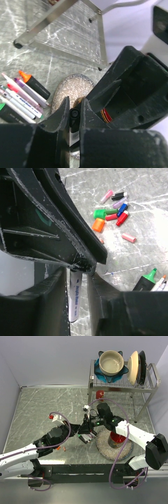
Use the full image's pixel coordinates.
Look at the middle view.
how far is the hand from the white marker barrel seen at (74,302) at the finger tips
Approximately 3.5 centimeters
